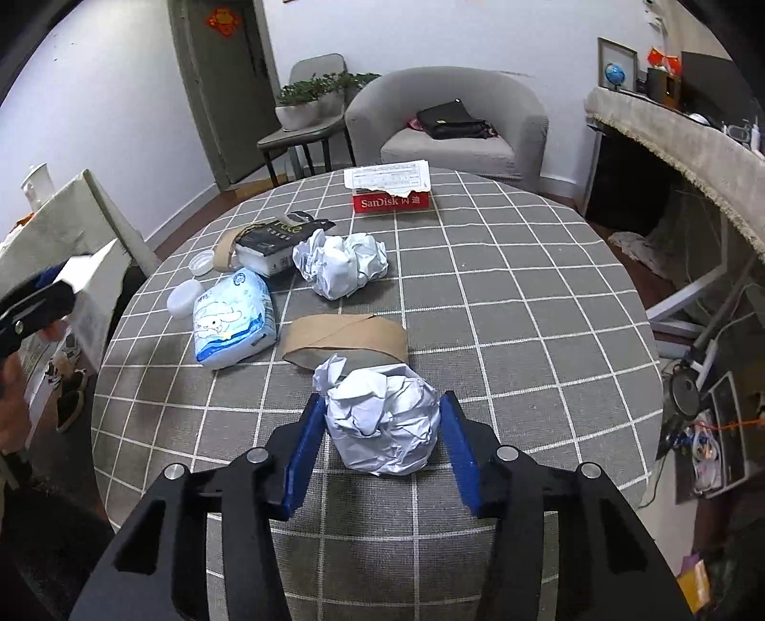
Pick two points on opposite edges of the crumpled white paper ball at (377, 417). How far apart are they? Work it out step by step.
Real size ~ 4.2 cm
Endpoints: (325, 412), (439, 425)
Size in the image = sqrt((439 - 325)**2 + (425 - 412)**2) = 115 px
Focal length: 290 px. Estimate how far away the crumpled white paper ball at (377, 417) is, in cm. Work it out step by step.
Distance from the camera = focal length * real size / size in the image = 290 * 4.2 / 115 = 10.6 cm
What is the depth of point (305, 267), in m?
0.191
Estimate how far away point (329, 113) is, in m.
1.213
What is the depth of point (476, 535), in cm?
9.5
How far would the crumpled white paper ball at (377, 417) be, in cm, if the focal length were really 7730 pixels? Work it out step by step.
Distance from the camera = focal length * real size / size in the image = 7730 * 4.2 / 115 = 282.3 cm
